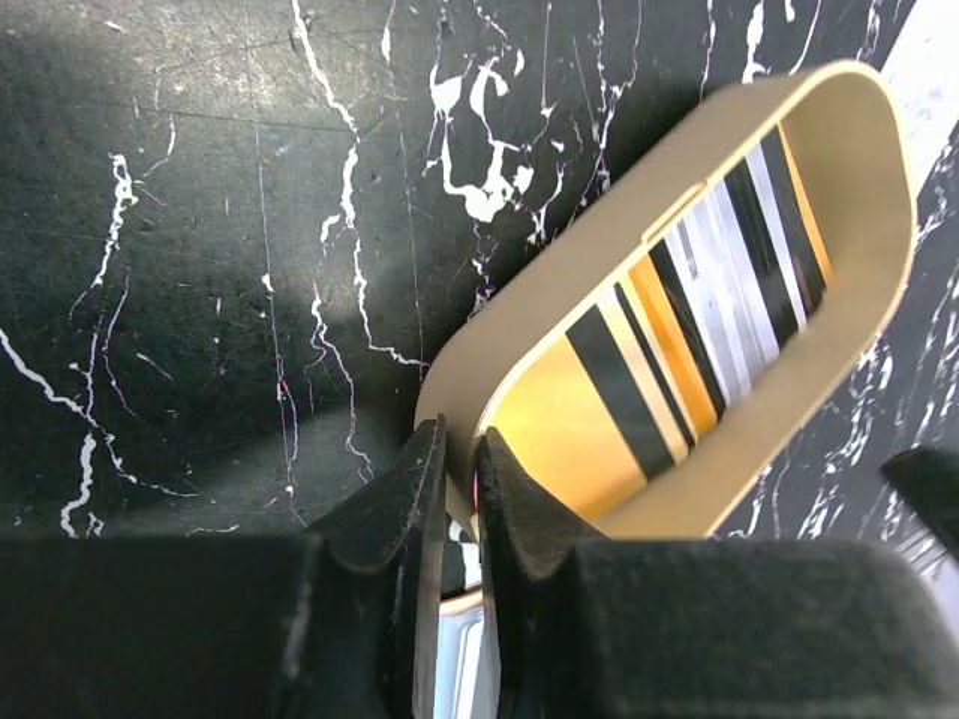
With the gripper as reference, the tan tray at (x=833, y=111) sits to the right.
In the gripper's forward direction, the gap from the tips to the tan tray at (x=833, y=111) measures 10.0 cm.
